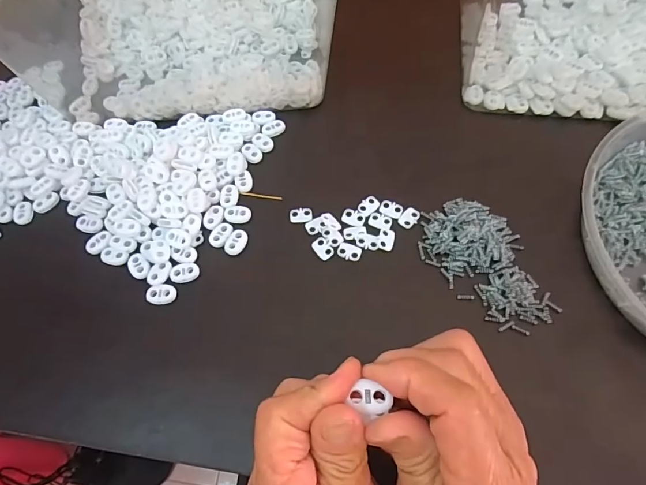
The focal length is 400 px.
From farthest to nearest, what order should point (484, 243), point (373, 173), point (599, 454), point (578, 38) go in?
1. point (578, 38)
2. point (373, 173)
3. point (484, 243)
4. point (599, 454)

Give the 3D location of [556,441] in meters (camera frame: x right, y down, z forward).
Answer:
(0.150, 0.128, 0.264)

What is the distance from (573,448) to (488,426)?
15.0 centimetres

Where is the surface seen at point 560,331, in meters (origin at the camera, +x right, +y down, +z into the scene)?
(0.168, 0.063, 0.292)

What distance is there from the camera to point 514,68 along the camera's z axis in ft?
1.300

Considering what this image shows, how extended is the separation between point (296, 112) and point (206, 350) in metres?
0.238

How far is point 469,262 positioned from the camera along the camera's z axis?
1.033 ft

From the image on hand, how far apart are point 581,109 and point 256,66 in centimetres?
31.0

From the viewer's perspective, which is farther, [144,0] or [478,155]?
[144,0]

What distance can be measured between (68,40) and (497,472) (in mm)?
543

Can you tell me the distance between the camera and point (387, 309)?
31.2cm

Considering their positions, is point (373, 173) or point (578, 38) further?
point (578, 38)

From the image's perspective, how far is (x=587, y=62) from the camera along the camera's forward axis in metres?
0.397

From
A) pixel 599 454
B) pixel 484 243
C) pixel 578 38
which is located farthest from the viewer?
pixel 578 38

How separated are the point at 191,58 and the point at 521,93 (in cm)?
33.2

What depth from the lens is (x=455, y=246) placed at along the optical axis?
31.9cm

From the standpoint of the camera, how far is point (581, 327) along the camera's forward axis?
0.292 m

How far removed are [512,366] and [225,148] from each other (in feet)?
0.949

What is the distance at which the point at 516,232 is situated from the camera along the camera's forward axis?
0.326 m

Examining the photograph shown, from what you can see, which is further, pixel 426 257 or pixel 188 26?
pixel 188 26

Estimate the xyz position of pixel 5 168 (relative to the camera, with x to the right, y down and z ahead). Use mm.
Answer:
(-283, -66, 351)

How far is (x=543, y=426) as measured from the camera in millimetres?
269

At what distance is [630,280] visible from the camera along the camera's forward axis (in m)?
0.305
